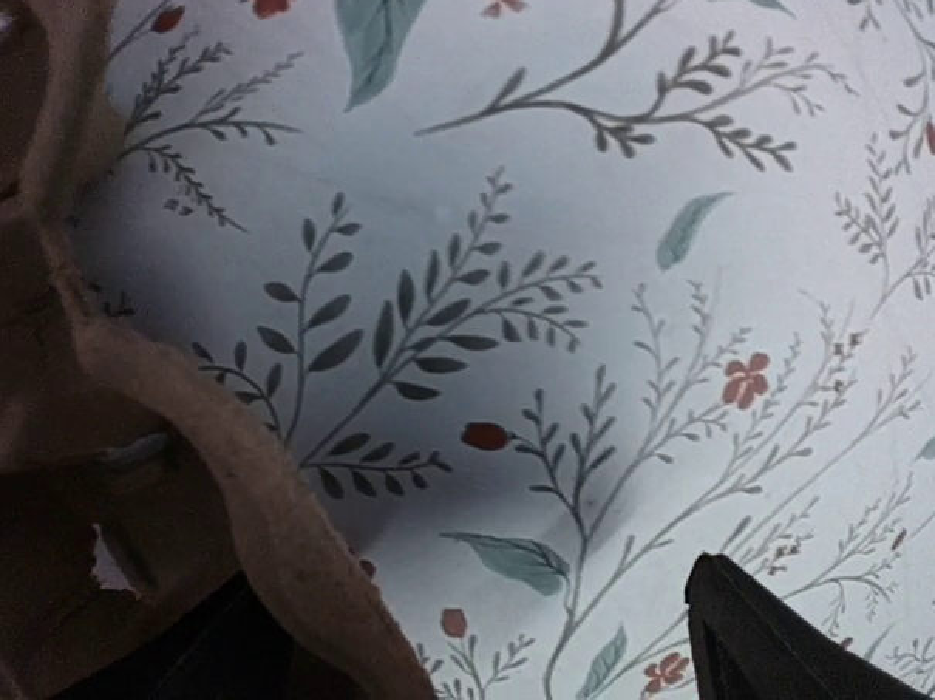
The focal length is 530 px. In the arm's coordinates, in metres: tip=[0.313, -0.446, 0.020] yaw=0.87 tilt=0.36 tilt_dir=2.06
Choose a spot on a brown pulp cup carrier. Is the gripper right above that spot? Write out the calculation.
Brown pulp cup carrier: at (214, 507)
Spot straight below the gripper: (481, 546)
Error right in the picture ≈ -0.060 m
Error up in the picture ≈ 0.011 m
Picture right, in the arm's axes = (cos(yaw), sin(yaw)) = (cos(0.87), sin(0.87)) = (0.645, 0.764)
Picture up, in the arm's axes = (-sin(yaw), cos(yaw)) = (-0.764, 0.645)
Move = error right × picture right + error up × picture up = -0.060 × (0.645, 0.764) + 0.011 × (-0.764, 0.645) = (-0.047, -0.039) m
New position = tip + move = (0.313, -0.446) + (-0.047, -0.039) = (0.266, -0.485) m
Length of the move = √((-0.047)² + (-0.039)²) = 0.061 m
Lined up (within 0.02 m)? 0.061 ≥ 0.02, so no
